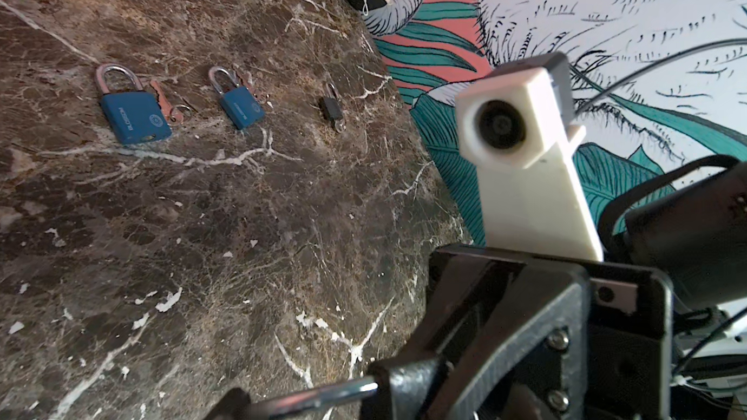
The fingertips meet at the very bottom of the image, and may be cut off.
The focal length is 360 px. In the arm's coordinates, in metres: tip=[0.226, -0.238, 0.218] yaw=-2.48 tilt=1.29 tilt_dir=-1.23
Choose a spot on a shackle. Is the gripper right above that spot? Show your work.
Shackle: pixel (314, 398)
Spot straight below the gripper: (376, 409)
Offset right in the image ≈ -0.015 m
Offset up in the image ≈ 0.002 m
Image right, in the arm's axes = (cos(yaw), sin(yaw)) = (cos(-2.48), sin(-2.48)) = (-0.789, -0.614)
Image up, in the arm's axes = (-sin(yaw), cos(yaw)) = (0.614, -0.789)
Move = offset right × image right + offset up × image up = -0.015 × (-0.789, -0.614) + 0.002 × (0.614, -0.789) = (0.013, 0.008) m
Goal = tip + move = (0.226, -0.238) + (0.013, 0.008) = (0.239, -0.230) m
Distance to move = √(0.013² + 0.008²) = 0.015 m
Lined up (within 0.02 m)? 0.015 < 0.02, so yes
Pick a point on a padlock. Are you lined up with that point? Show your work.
Padlock: pixel (244, 108)
Spot straight below the gripper: (376, 409)
Offset right in the image ≈ 0.005 m (as if seen from straight overhead; perspective puts the point's pixel left of the landing spot)
Offset up in the image ≈ 0.279 m
Image right, in the arm's axes = (cos(yaw), sin(yaw)) = (cos(-2.48), sin(-2.48)) = (-0.789, -0.614)
Image up, in the arm's axes = (-sin(yaw), cos(yaw)) = (0.614, -0.789)
Move = offset right × image right + offset up × image up = 0.005 × (-0.789, -0.614) + 0.279 × (0.614, -0.789) = (0.167, -0.223) m
Goal = tip + move = (0.226, -0.238) + (0.167, -0.223) = (0.393, -0.461) m
Distance to move = √(0.167² + (-0.223)²) = 0.279 m
Lined up (within 0.02 m)? 0.279 ≥ 0.02, so no
